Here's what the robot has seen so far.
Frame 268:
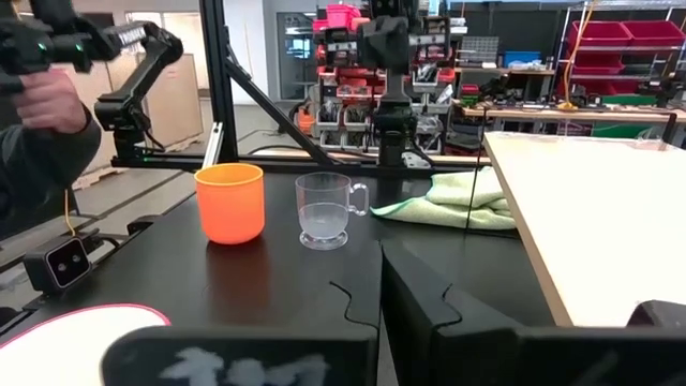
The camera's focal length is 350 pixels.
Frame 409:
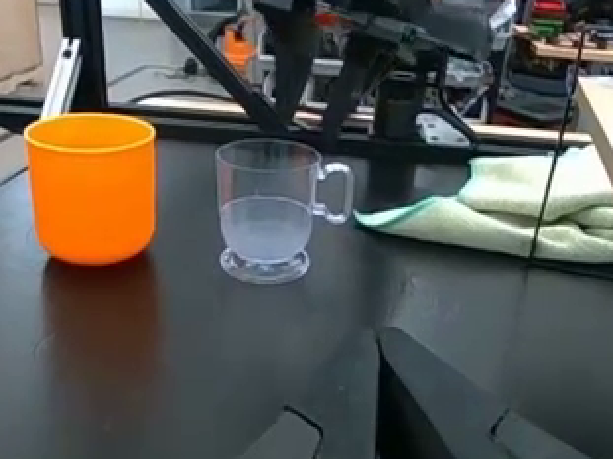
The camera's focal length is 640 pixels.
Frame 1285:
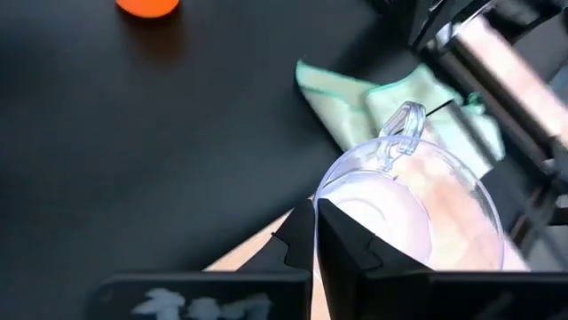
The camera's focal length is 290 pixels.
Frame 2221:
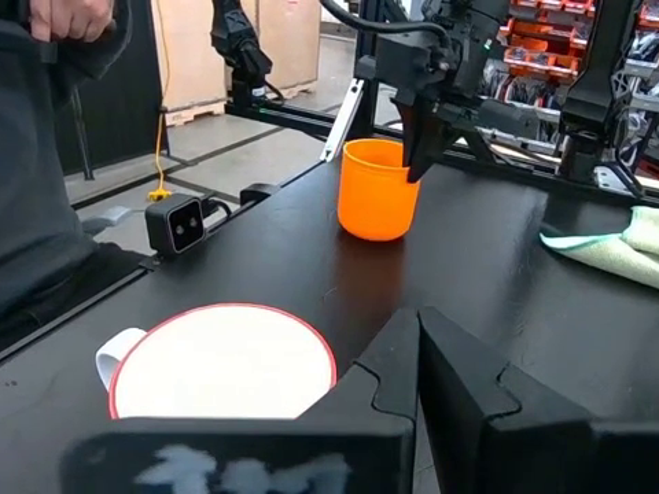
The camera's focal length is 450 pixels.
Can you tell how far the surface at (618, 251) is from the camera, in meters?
around 0.46 metres
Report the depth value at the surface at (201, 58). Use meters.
around 3.26 metres
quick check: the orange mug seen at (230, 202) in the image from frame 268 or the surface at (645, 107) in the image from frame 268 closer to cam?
the orange mug seen at (230, 202) in the image from frame 268
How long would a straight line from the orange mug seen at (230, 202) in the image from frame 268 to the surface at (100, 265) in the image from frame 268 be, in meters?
around 0.17 metres
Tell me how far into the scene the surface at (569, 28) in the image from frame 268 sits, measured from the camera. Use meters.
around 3.61 metres
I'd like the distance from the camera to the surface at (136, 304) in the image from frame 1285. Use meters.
around 0.04 metres
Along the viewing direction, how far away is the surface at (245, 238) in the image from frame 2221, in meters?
around 0.47 metres
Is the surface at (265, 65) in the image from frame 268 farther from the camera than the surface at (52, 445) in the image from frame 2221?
yes
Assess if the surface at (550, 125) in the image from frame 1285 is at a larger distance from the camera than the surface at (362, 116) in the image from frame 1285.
yes
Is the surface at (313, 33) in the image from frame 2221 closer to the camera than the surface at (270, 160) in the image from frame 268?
no
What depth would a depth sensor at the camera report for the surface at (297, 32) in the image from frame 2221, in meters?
around 3.70 metres
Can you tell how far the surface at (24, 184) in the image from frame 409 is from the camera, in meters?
around 0.59 metres
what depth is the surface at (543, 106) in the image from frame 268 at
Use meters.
around 2.33 metres
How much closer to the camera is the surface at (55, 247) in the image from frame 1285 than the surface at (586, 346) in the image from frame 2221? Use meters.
0.08 metres
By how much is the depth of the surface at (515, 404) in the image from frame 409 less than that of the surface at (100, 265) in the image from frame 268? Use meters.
0.07 metres
